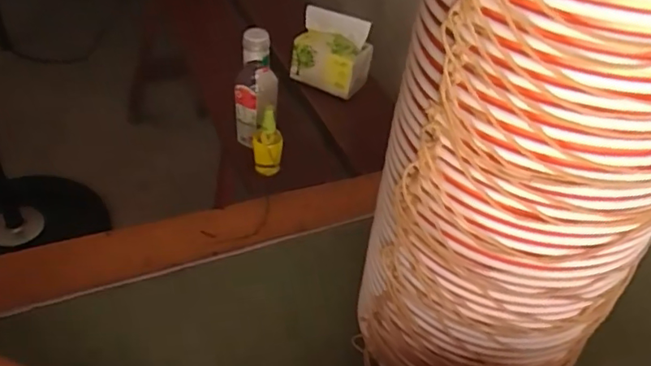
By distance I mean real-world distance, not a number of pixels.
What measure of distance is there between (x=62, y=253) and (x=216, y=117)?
3.920ft

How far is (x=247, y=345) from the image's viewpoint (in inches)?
17.34

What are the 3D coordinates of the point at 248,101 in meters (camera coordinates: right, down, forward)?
(-0.122, -0.129, 0.894)

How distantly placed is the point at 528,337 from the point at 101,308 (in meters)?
0.319

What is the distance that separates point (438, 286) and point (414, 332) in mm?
54

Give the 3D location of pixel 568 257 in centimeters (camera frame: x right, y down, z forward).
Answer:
(12.7, 3.9, 30.0)

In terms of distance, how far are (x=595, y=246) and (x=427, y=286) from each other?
0.100 meters

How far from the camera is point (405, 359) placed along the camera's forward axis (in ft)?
1.331

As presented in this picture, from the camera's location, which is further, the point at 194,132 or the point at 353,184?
the point at 194,132

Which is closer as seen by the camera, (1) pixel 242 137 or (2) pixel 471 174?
(2) pixel 471 174

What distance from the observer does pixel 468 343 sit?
14.28 inches

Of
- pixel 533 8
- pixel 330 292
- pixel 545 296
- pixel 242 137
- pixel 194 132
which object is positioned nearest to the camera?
pixel 533 8

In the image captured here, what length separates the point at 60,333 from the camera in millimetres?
425

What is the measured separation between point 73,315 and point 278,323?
163mm

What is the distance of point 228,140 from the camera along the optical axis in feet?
5.529

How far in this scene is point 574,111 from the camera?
0.815ft

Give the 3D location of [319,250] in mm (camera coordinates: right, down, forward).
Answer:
(-6, 59, 497)

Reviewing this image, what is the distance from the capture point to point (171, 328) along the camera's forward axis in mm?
440

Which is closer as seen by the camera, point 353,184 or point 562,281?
point 562,281

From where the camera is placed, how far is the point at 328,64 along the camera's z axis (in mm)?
1039

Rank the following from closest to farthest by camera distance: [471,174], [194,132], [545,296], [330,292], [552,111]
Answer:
[552,111], [471,174], [545,296], [330,292], [194,132]

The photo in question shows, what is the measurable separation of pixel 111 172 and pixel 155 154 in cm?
15.9

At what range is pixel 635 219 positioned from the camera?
0.287 m
